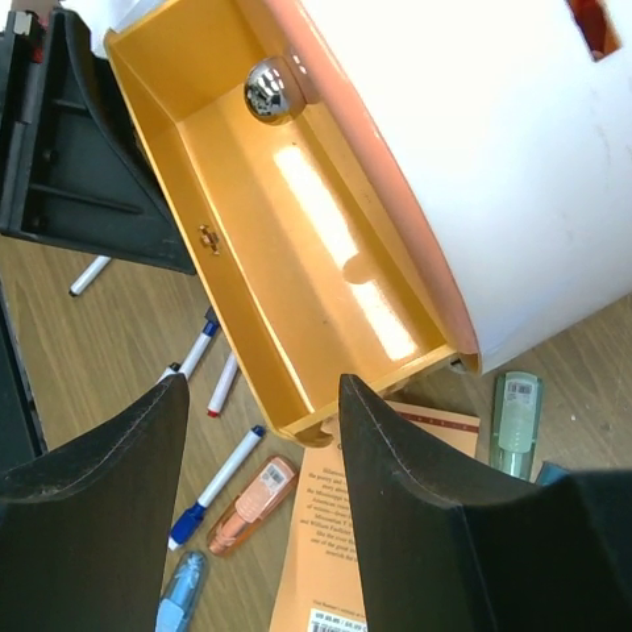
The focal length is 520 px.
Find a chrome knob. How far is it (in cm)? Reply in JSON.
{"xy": [274, 99], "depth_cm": 17.8}
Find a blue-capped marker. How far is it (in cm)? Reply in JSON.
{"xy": [190, 520], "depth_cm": 37.7}
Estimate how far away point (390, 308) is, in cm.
26.6
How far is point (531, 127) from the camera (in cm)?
12.6
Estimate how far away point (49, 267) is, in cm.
47.6
